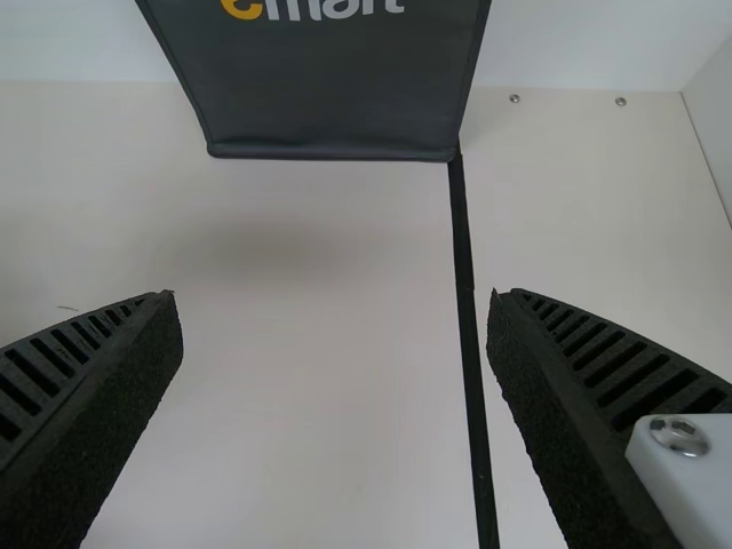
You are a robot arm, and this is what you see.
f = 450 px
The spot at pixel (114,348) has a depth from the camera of 0.086 m.
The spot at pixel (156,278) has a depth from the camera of 0.464 m.
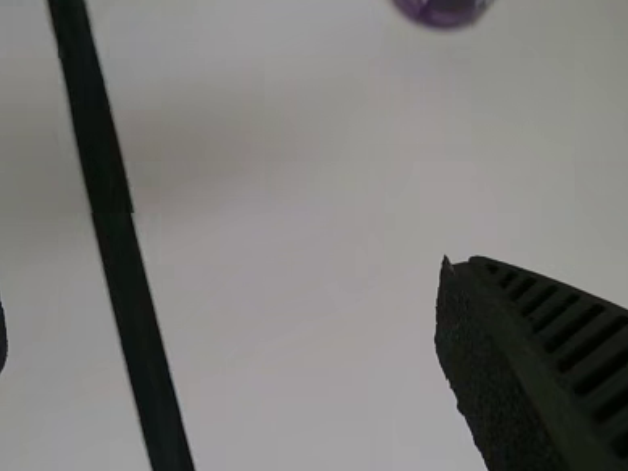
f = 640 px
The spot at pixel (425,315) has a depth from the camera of 0.299 m.
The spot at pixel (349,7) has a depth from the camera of 0.326 m.
